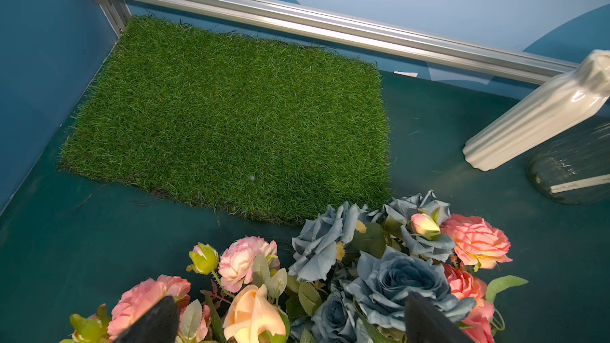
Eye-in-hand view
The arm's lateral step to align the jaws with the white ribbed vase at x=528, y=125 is 30.9 cm to the right.
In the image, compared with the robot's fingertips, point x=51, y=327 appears lower.
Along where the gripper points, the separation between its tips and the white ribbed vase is 22.7 cm.
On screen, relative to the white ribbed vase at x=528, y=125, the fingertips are lower.
